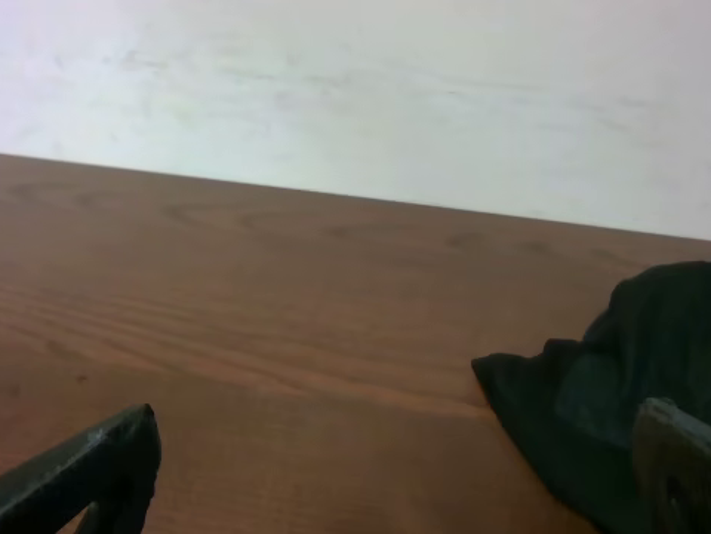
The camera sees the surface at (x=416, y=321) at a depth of 16.0 inches.
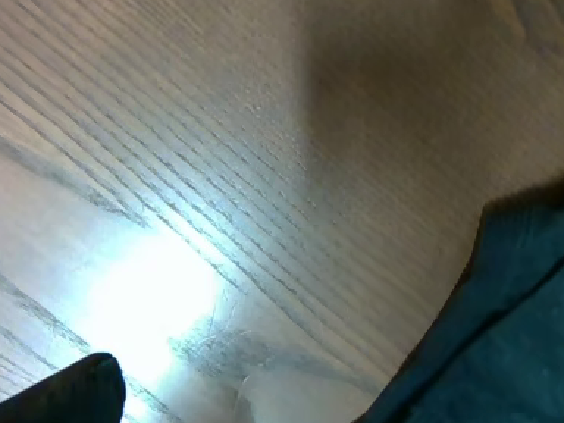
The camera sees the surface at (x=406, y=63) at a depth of 8.5 inches.
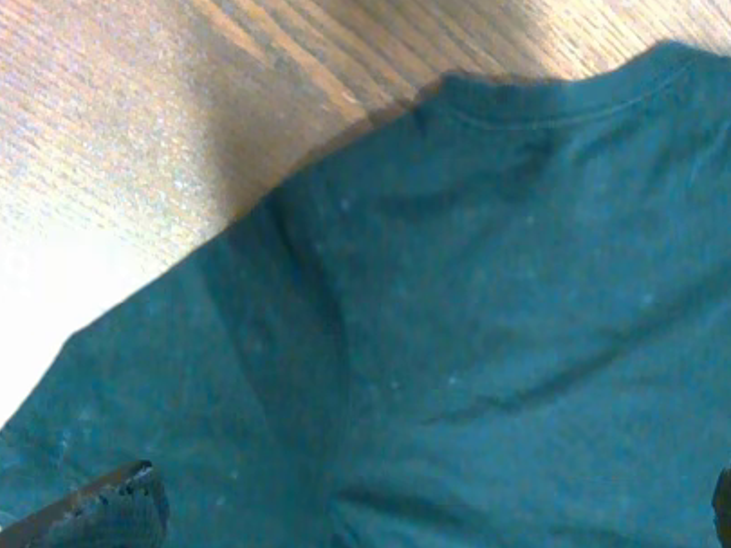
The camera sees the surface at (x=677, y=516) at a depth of 13.2 inches.
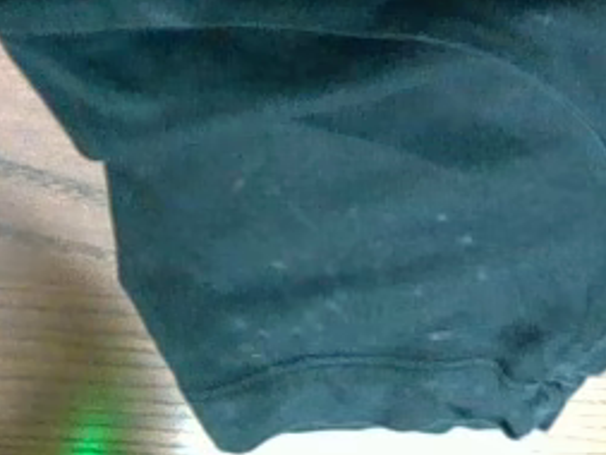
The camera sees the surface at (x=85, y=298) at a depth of 8.5 inches.
